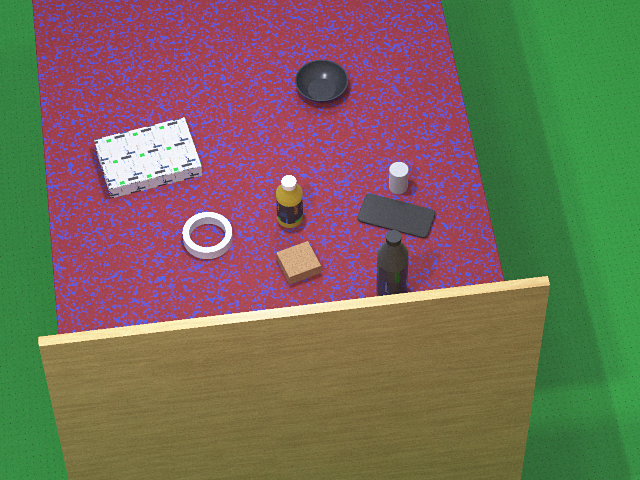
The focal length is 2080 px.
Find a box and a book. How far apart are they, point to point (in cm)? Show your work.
Box: pixel (298, 262), depth ≈ 421.3 cm
Book: pixel (148, 157), depth ≈ 436.1 cm
Gap in the image plane ≈ 38.5 cm
Depth gap = 436.1 − 421.3 = 14.8 cm
Straight-line distance = √(gap in the image plane² + depth gap²) = √(38.5² + 14.8²) = 41.2 cm
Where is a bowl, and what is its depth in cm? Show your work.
Location: (321, 81)
Opposite edges: (295, 81), (347, 81)
Size in pixels = 347 − 295 = 52 px
Real size ≈ 11.2 cm
Depth = focal length × real size ÷ size in pixels = 2080 × 11.2 ÷ 52 = 448.0 cm
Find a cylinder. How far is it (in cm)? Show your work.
Location: (398, 177)
Opposite edges: (399, 162), (399, 193)
Size in pixels = 193 − 162 = 31 px
Real size ≈ 6.7 cm
Depth = focal length × real size ÷ size in pixels = 2080 × 6.7 ÷ 31 = 449.5 cm
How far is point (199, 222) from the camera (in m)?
4.292
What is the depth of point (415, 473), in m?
4.295
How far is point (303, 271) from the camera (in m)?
4.200
